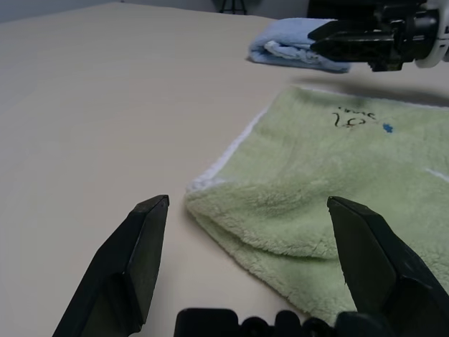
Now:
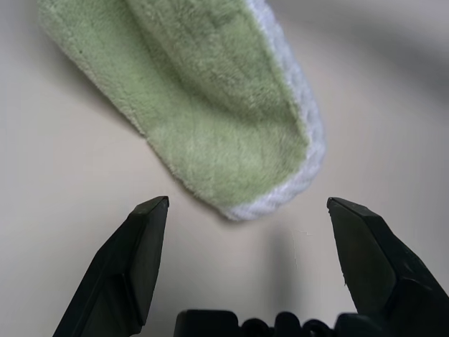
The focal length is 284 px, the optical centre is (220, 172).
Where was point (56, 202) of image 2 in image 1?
hidden
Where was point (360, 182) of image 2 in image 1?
out of view
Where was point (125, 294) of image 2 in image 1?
on the gripper
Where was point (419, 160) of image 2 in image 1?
out of view
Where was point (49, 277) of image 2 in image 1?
out of view
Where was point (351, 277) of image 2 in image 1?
on the gripper
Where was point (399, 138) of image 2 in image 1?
out of view
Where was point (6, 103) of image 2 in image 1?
hidden
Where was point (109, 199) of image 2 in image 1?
hidden
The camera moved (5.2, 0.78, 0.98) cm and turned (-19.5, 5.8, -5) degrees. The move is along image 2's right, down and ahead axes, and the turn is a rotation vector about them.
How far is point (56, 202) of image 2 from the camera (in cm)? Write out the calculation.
Match in image 1: hidden, so can't triangulate
Depth ~ 16.1 cm
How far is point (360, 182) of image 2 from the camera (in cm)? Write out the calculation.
Match in image 1: out of view, so can't triangulate
Depth ~ 20.2 cm
